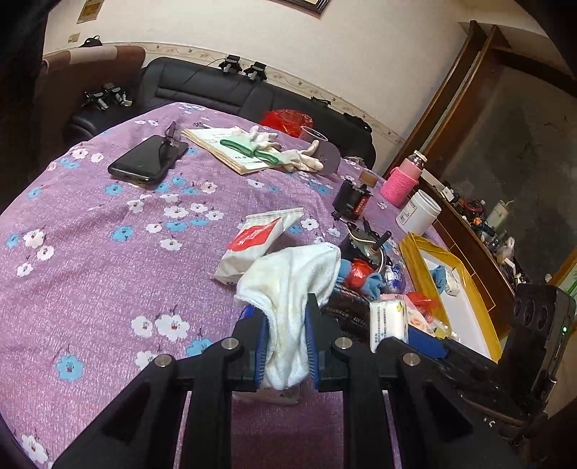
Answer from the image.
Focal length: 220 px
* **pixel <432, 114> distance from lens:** 125.5 centimetres
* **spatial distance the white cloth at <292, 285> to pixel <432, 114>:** 192.6 centimetres
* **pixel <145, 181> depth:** 22.7 centimetres
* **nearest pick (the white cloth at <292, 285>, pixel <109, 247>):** the white cloth at <292, 285>
